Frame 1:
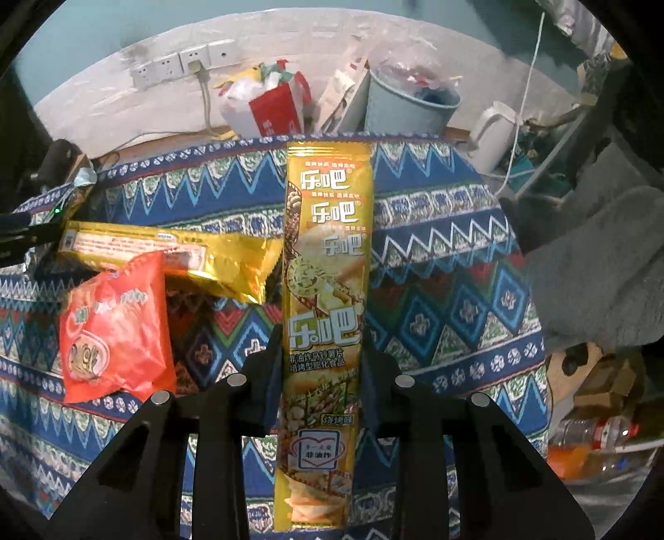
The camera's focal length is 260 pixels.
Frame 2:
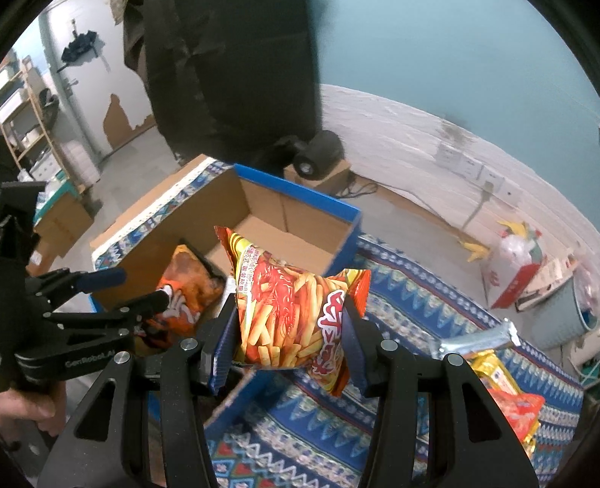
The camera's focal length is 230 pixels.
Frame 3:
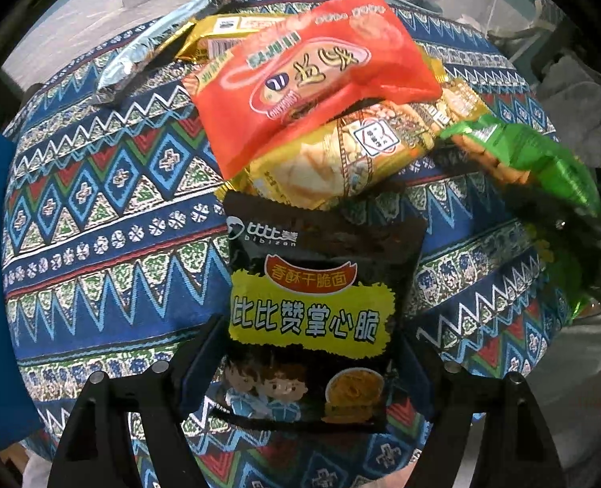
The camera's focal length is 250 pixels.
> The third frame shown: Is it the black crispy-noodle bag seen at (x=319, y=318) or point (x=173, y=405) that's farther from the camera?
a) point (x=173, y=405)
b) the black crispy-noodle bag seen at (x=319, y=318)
b
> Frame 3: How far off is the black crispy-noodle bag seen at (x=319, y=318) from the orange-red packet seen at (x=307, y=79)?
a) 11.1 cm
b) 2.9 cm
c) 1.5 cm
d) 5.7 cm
a
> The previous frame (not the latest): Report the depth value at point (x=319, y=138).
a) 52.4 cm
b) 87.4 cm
b
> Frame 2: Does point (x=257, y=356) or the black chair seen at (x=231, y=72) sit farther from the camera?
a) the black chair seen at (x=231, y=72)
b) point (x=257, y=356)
a
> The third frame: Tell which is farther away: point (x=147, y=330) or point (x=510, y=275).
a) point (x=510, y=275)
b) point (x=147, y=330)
a
